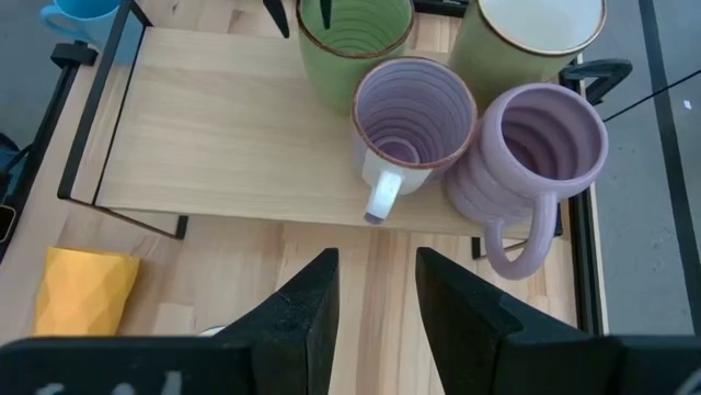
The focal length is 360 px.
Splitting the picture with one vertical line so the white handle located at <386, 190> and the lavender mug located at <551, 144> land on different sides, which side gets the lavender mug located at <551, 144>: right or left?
right
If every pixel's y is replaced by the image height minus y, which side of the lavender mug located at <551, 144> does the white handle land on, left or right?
left
